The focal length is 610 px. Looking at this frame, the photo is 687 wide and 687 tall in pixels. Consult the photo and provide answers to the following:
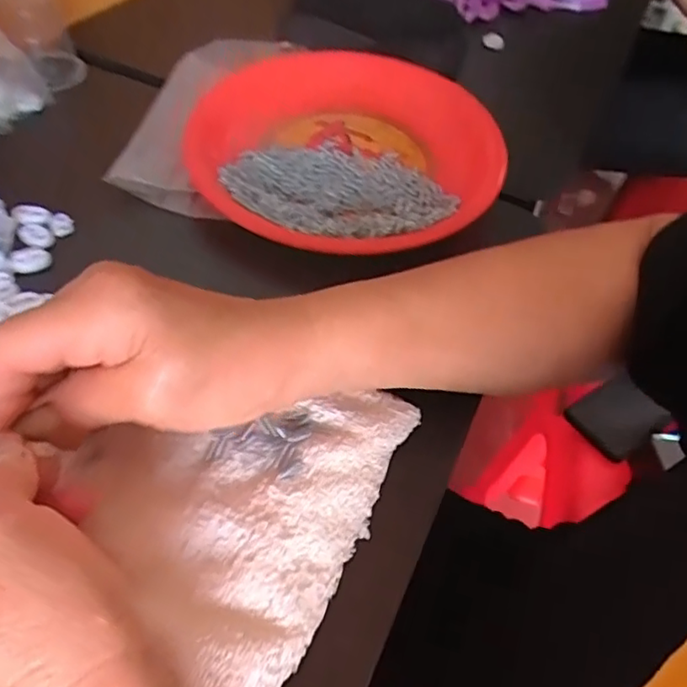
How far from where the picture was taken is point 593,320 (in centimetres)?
32.1

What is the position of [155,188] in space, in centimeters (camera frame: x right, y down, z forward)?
(-13.1, -10.8, 42.7)

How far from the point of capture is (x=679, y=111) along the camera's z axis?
3.122ft

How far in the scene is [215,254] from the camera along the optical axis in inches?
16.82

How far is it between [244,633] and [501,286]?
20.7 cm

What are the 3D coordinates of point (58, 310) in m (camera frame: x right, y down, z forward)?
(-0.102, -0.012, 0.219)

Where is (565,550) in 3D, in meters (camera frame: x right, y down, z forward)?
(0.151, 0.140, 0.416)

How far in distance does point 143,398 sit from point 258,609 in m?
0.095

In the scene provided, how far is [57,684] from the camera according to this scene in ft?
0.554

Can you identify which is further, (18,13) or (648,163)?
(648,163)

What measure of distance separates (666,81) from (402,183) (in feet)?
2.273

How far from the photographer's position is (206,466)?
0.932 feet

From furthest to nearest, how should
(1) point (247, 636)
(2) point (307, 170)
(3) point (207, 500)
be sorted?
1. (2) point (307, 170)
2. (3) point (207, 500)
3. (1) point (247, 636)

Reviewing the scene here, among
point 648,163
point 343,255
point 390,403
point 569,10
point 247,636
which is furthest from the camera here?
point 648,163

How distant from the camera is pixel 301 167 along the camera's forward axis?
0.449 metres

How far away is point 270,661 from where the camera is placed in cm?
22.9

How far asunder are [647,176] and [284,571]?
1096mm

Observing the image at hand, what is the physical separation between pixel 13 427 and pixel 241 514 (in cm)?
9.9

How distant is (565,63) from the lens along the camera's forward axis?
2.600 ft

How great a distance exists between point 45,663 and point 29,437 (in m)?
0.102

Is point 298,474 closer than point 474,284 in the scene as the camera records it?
Yes

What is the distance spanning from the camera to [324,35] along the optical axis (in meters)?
0.534

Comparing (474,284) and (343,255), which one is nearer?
(474,284)
